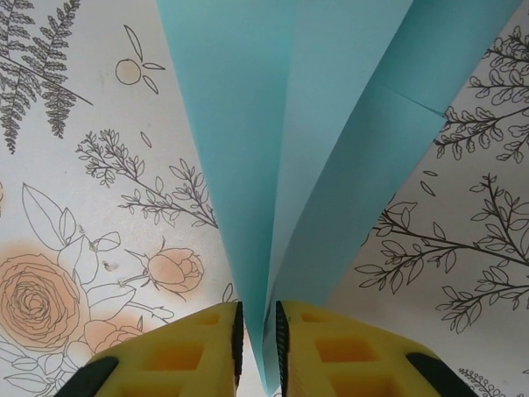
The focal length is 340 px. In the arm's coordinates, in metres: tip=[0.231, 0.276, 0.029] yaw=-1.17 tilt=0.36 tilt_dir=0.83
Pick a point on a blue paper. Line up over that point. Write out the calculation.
Blue paper: at (262, 108)
Spot straight below the gripper: (266, 293)
Gap right in the image ≈ 0.000 m
Gap up in the image ≈ 0.058 m
Image right, in the arm's axes = (cos(yaw), sin(yaw)) = (cos(-1.17), sin(-1.17)) = (0.390, -0.921)
Image up, in the arm's axes = (-sin(yaw), cos(yaw)) = (0.921, 0.390)
Move = gap right · image right + gap up · image up = 0.000 · (0.390, -0.921) + 0.058 · (0.921, 0.390) = (0.053, 0.023) m
Goal = tip + move = (0.231, 0.276) + (0.053, 0.023) = (0.284, 0.299) m
Length of the move = √(0.053² + 0.023²) = 0.058 m
Lined up to begin with (within 0.02 m)? 0.058 ≥ 0.02, so no
